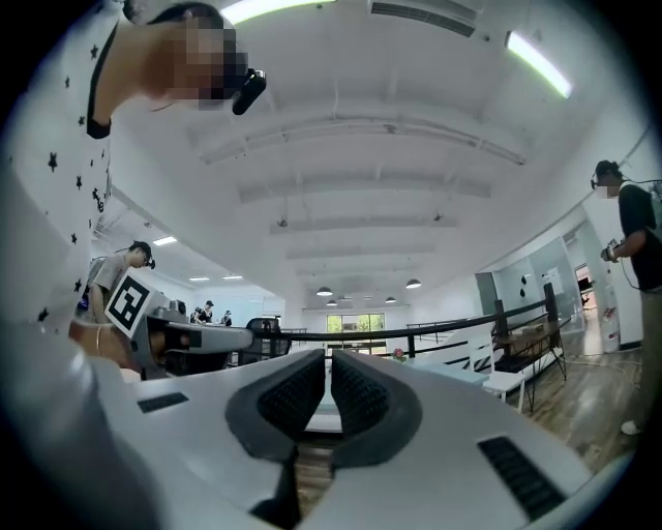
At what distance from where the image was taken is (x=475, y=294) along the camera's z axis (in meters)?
3.605

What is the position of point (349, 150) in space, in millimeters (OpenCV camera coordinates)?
(302, -1955, 2183)

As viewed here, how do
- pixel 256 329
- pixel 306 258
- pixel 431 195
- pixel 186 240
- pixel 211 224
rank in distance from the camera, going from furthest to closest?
pixel 306 258 > pixel 431 195 > pixel 211 224 > pixel 186 240 > pixel 256 329

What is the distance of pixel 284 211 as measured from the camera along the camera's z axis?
139.08 inches

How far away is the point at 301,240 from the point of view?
15.818 feet

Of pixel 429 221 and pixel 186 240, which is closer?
pixel 186 240

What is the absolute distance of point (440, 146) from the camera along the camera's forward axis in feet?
6.278

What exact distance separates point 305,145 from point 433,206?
10.861 ft

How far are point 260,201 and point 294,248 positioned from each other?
7.737 feet

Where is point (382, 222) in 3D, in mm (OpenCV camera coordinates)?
(1410, -1313, 4050)

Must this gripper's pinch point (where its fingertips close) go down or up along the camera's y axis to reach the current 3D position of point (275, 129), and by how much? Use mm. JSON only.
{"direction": "up", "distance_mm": 1894}

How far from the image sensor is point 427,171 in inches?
96.72

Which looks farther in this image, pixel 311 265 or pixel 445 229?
pixel 311 265

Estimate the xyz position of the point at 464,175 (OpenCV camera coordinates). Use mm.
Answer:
(2794, -1970, 2354)

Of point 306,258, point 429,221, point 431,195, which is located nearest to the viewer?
point 431,195

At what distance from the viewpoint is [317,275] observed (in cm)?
702.3

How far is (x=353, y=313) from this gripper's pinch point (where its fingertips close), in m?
7.291

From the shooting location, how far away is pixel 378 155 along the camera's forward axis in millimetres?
2262

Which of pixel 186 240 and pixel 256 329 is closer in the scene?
pixel 256 329

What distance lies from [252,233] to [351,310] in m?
5.286

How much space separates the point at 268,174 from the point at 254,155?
0.447m

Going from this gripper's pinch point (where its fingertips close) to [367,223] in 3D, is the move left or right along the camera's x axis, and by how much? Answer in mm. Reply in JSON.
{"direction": "right", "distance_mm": 1015}

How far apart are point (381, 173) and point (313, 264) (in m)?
4.149

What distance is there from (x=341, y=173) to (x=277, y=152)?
3.908ft

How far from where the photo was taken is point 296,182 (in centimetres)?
274.2

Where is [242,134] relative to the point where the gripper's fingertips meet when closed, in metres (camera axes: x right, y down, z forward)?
(-1.177, -1.884, 1.432)

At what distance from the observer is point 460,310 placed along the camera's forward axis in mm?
4163
